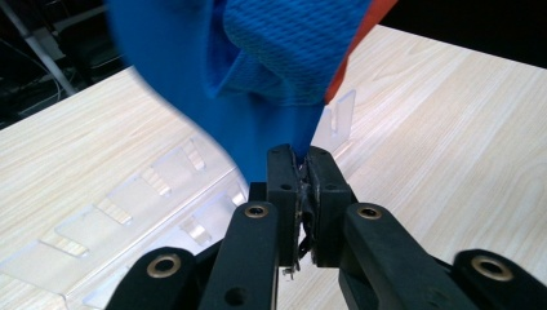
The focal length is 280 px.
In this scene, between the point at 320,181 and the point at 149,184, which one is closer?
the point at 320,181

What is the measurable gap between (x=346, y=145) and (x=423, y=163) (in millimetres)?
78

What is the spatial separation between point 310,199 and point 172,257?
0.045m

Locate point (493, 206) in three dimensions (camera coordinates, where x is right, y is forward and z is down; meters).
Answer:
(0.190, 0.240, 0.044)

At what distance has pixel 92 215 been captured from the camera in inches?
8.13

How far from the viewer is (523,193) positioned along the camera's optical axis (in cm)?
24.5

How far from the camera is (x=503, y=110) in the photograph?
0.313 metres

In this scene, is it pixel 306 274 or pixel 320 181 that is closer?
pixel 320 181

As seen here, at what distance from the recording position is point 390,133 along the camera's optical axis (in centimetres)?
30.8

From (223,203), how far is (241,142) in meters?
0.057

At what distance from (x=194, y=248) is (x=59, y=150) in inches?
10.36

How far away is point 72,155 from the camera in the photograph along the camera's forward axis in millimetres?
339

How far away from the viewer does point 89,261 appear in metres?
0.228

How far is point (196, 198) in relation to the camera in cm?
27.4

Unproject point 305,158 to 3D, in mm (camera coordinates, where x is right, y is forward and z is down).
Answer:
(13, 114, 1)

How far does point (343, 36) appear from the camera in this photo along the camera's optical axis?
0.074 metres

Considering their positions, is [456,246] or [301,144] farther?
[456,246]

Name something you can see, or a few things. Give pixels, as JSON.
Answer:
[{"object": "blue cloth", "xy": [271, 71]}]
